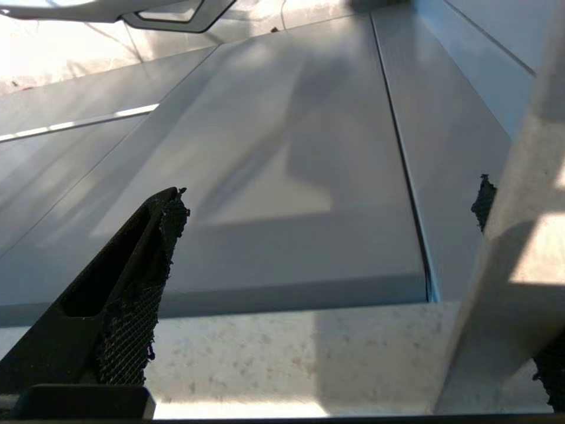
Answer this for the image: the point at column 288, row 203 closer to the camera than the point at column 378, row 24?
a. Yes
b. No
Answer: a. Yes
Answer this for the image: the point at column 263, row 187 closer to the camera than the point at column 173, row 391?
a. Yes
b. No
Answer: b. No
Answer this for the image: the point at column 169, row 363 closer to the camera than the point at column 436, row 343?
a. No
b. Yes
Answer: a. No
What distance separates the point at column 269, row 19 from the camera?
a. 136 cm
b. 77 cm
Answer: b. 77 cm
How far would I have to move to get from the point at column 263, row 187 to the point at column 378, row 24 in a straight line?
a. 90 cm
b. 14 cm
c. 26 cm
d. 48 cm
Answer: d. 48 cm
